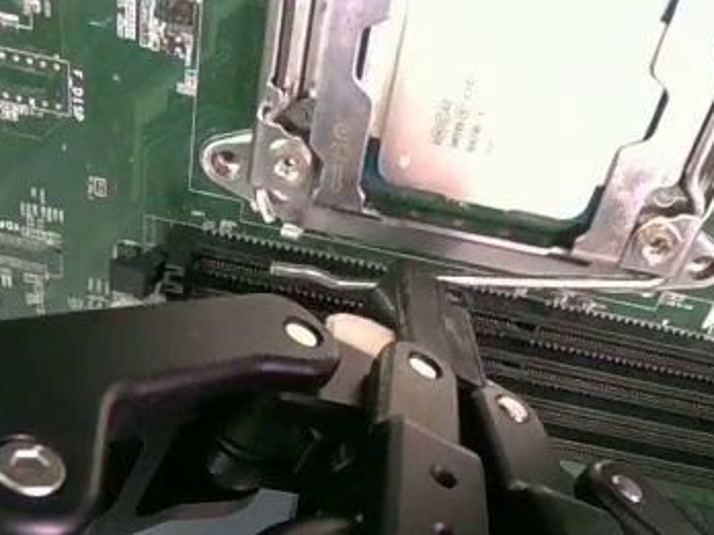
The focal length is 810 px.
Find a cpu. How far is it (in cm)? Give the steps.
Location: (528, 62)
Endpoints: (396, 59), (656, 104)
Span in the image = √((656 - 396)² + (104 - 59)²) = 264 px
Actual span ≈ 4.4 cm
Depth = focal length × actual span / span in the image = 810 × 4.4 / 264 = 13.5 cm
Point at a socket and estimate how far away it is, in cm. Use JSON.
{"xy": [304, 95], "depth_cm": 14.1}
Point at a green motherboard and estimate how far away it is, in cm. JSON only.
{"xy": [58, 113], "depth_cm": 15.4}
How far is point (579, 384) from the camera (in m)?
0.18
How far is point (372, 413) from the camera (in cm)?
10.6
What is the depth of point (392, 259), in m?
0.17
